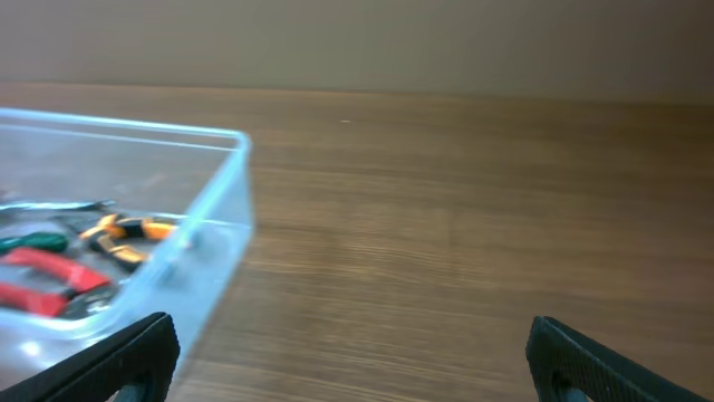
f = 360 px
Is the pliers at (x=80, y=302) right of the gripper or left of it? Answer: I'm going with left.
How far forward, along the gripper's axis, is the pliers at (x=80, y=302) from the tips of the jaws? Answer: Estimated 13.4 cm.
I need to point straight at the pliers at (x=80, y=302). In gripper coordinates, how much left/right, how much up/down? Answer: Shift 20.1 cm left and 10.6 cm down.
